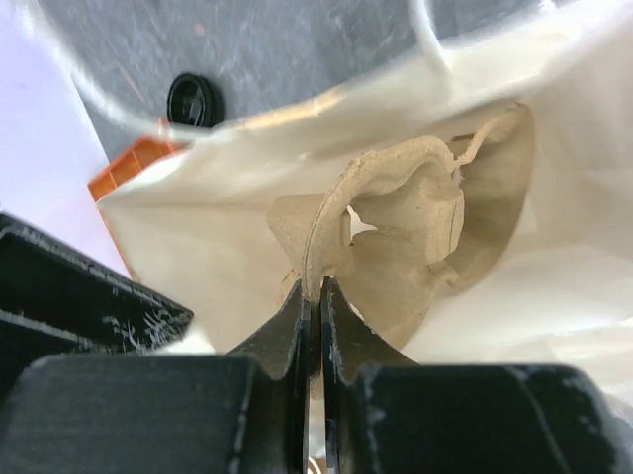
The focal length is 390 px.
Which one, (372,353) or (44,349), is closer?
(372,353)

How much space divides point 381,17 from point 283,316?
377 millimetres

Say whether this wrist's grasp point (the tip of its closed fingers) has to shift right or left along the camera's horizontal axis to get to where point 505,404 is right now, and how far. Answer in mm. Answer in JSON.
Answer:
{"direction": "right", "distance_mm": 17}

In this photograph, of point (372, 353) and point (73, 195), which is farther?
point (73, 195)

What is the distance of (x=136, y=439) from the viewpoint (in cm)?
3.0

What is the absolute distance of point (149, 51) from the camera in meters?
0.57

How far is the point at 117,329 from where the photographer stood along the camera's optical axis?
139 millimetres

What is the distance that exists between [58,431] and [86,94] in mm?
816

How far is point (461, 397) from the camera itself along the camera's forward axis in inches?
1.24

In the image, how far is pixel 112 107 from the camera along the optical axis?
0.66 m

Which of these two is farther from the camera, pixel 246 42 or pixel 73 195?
pixel 73 195

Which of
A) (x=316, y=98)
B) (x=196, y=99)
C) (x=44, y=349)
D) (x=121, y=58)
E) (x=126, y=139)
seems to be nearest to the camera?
(x=44, y=349)

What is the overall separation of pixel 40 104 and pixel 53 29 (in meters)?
0.14

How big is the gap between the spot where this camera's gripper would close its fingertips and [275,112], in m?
0.38

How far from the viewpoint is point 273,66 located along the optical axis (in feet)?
1.53

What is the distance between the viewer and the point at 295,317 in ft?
0.33

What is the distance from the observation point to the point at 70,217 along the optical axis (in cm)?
65.8

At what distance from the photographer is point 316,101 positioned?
1.480ft

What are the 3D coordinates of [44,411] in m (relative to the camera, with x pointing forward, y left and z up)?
(0.031, 0.022, -0.014)

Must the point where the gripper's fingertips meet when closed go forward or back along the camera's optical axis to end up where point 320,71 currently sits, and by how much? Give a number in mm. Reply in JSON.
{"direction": "forward", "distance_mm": 287}

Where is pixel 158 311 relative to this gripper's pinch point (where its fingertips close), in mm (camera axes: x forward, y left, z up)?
(2, 62, -10)

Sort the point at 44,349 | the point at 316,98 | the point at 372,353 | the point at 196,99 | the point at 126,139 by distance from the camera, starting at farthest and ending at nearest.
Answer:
the point at 126,139 → the point at 196,99 → the point at 316,98 → the point at 44,349 → the point at 372,353

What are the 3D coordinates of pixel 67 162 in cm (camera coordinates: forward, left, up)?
(67.2, 44.5, 13.3)

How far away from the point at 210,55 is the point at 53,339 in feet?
1.58

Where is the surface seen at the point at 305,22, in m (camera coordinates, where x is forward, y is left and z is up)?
(0.427, 0.019, 0.240)

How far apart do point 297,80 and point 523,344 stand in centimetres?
36.4

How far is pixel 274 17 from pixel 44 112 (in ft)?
1.56
